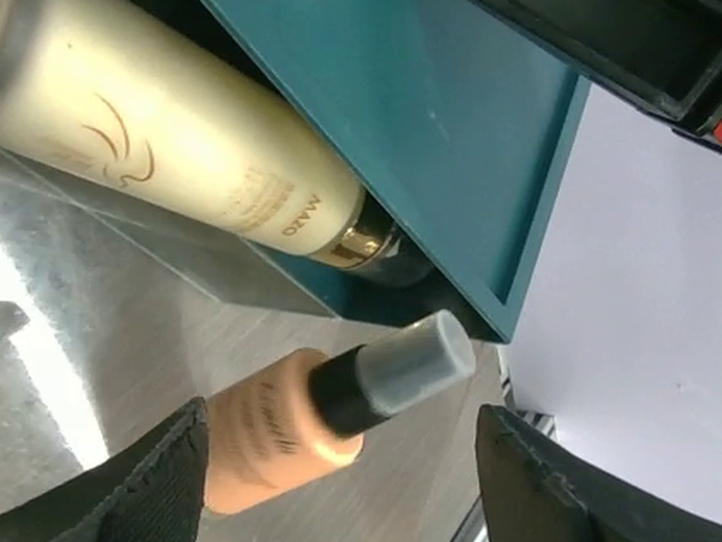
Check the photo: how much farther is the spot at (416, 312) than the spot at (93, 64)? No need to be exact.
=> 116 mm
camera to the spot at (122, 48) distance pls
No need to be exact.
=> 143 mm
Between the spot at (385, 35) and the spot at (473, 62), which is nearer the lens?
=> the spot at (385, 35)
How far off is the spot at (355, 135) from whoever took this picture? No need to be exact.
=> 170 mm
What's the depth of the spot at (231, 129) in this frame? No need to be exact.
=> 165 mm
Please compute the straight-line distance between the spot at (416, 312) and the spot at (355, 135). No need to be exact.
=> 102 mm
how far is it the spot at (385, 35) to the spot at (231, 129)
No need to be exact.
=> 47 mm
